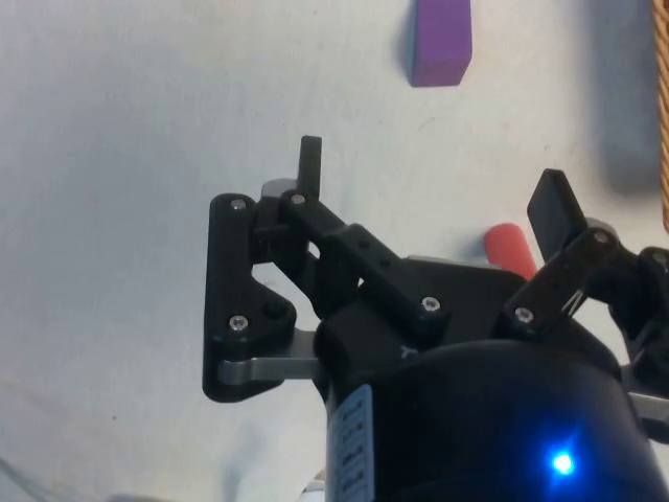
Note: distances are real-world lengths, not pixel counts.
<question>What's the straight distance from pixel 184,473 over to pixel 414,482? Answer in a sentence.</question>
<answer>The segment joining pixel 184,473 and pixel 414,482 has a length of 575mm.</answer>
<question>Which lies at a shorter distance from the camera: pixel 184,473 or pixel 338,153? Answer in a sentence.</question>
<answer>The nearer to the camera, of pixel 184,473 and pixel 338,153, is pixel 338,153.</answer>
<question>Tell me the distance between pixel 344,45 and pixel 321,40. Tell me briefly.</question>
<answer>Pixel 344,45 and pixel 321,40 sit about 14mm from each other.</answer>
